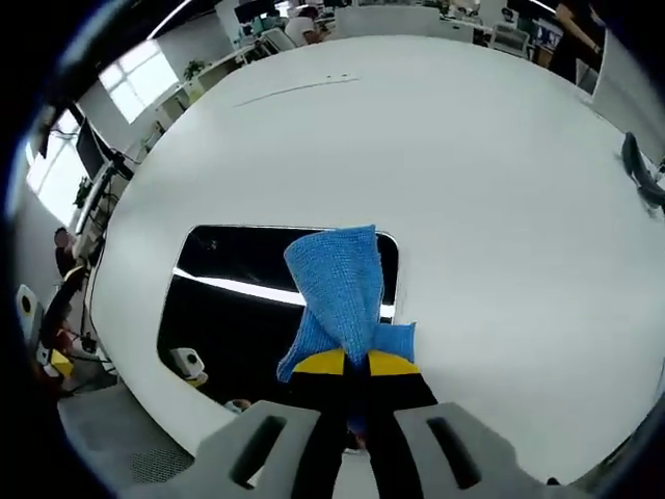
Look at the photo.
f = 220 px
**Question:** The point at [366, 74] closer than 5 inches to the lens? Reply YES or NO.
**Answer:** NO

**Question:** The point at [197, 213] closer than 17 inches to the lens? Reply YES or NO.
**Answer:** YES

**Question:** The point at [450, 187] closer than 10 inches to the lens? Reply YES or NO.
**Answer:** YES

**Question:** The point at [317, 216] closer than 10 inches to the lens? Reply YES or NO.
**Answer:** YES

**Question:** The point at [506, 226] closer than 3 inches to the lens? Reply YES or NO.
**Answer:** NO

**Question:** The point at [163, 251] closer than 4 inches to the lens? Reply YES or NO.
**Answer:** NO

